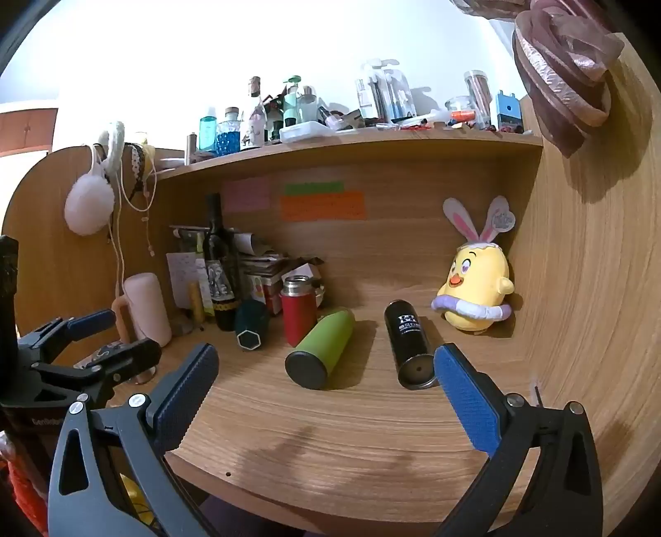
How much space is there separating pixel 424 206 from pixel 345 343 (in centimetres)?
34.4

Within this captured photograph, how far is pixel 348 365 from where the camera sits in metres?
0.396

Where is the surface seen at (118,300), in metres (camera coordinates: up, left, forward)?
(-0.050, 0.396, 0.366)

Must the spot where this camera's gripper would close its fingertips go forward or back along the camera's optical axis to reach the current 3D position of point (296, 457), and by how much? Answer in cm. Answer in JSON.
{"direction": "forward", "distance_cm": 9.6}

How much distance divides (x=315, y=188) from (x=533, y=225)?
472 mm

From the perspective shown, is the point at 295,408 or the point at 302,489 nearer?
the point at 302,489

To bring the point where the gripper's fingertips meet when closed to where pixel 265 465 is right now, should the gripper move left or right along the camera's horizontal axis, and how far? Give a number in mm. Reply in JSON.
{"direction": "left", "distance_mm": 66}

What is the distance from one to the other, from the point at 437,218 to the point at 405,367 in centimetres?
35.7

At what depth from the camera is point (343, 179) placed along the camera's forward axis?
21.83 inches

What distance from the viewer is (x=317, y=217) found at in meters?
0.599

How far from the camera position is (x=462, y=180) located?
0.479 metres

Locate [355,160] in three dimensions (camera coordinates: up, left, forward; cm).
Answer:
(24.0, -6.4, 50.0)

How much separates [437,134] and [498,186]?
283mm

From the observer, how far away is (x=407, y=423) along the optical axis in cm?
26.2

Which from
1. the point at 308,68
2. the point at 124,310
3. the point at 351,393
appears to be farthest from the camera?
the point at 308,68

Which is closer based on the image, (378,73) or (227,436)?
(227,436)

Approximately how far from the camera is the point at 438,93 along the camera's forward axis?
0.443 meters

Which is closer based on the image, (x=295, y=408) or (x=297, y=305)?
(x=295, y=408)

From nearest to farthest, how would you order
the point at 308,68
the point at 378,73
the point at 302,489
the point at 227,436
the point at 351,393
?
the point at 302,489 → the point at 227,436 → the point at 351,393 → the point at 378,73 → the point at 308,68

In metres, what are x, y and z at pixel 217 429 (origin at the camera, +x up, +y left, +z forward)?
(-0.198, 0.137, 0.259)

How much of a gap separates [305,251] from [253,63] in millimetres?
579

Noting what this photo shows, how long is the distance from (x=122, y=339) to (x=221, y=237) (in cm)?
30.0

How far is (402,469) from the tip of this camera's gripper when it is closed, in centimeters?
19.6

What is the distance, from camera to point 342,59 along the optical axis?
0.469 metres

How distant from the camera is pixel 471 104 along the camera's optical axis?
0.332 meters

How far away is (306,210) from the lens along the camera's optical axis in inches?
23.65

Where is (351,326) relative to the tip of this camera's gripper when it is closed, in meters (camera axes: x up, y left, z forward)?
(-0.058, -0.045, 0.324)
